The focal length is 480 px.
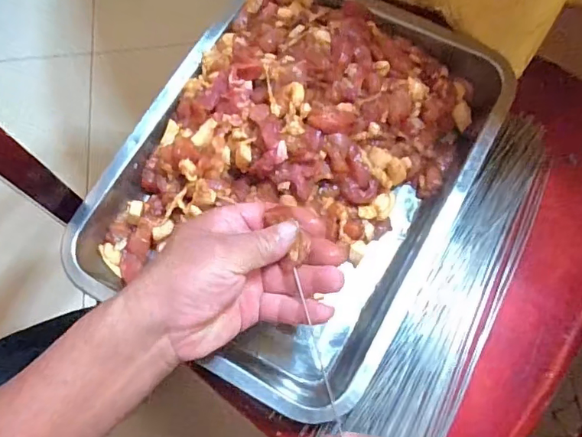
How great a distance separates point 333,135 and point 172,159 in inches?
5.23

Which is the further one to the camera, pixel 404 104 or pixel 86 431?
pixel 404 104

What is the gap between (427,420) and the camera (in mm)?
364

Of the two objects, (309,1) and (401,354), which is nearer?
(401,354)

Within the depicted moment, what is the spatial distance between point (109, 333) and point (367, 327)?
19.2 centimetres

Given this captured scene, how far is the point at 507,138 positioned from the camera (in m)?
0.440

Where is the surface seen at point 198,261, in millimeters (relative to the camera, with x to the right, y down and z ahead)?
(-55, 25, 279)

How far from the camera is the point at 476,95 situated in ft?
1.485

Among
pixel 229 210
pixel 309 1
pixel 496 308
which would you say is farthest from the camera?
pixel 309 1

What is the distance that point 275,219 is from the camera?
317 millimetres

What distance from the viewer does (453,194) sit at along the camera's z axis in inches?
15.30

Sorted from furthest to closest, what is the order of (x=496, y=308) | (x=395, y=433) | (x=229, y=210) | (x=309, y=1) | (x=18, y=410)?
(x=309, y=1) > (x=496, y=308) > (x=395, y=433) > (x=229, y=210) > (x=18, y=410)

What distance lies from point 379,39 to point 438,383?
11.60 inches

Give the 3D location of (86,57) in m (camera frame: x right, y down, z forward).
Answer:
(-0.424, -0.332, 0.994)

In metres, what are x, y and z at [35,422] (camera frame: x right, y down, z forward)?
(-0.141, 0.113, 0.252)

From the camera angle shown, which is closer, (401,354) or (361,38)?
(401,354)

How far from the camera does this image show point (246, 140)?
1.266 feet

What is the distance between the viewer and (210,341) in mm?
296

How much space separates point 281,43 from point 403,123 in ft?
0.406

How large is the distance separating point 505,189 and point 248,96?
0.234 m

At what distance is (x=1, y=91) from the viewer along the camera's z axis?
82.4cm

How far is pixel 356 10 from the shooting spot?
43.5 centimetres

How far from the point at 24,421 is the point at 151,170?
0.228 m
